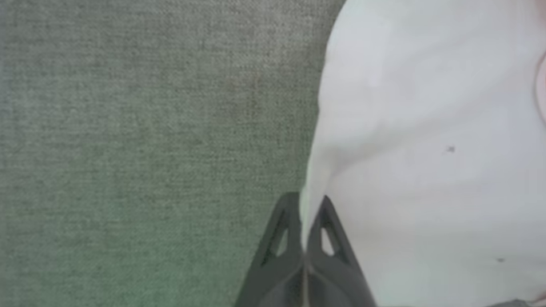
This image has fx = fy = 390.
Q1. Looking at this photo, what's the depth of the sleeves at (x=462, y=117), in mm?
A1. 128 mm

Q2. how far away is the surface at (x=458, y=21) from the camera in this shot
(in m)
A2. 0.124 m

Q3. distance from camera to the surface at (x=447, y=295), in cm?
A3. 14.2 cm

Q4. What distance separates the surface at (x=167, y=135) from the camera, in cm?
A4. 12.5 cm

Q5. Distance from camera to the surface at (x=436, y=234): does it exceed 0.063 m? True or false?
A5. true

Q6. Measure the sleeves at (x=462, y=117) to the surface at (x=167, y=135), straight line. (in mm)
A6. 97 mm

